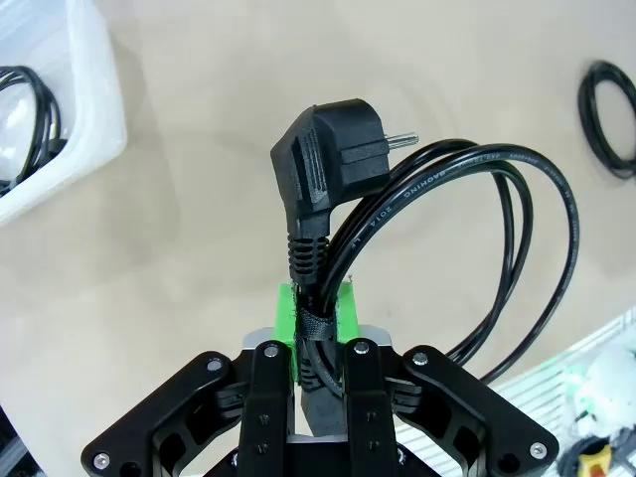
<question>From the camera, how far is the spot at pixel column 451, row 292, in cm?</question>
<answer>35.4 centimetres.</answer>
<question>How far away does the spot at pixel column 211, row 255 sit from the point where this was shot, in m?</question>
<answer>0.334 metres.</answer>
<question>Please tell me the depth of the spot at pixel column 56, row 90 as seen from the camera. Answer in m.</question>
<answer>0.289 metres.</answer>
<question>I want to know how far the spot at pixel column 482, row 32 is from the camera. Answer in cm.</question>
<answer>31.8 centimetres.</answer>
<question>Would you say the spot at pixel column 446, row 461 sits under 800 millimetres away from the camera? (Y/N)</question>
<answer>Y.</answer>
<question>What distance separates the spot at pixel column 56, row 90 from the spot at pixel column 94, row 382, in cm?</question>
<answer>33.2 centimetres.</answer>
